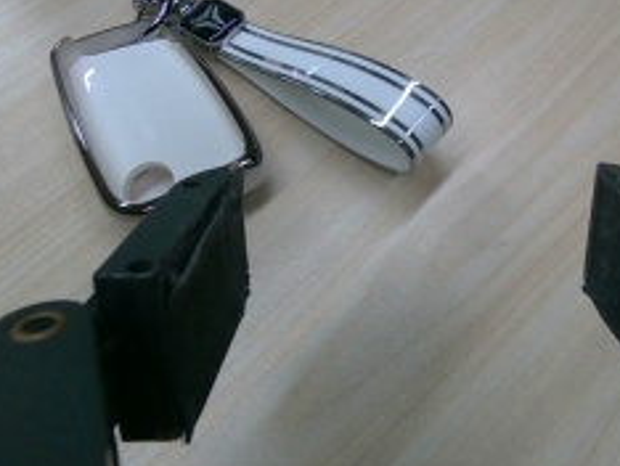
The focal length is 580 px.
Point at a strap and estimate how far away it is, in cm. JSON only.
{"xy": [335, 88], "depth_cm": 14.9}
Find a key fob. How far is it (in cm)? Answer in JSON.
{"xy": [149, 115], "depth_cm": 15.0}
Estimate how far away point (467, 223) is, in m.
0.15
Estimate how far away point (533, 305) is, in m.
0.14
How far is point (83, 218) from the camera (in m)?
0.15
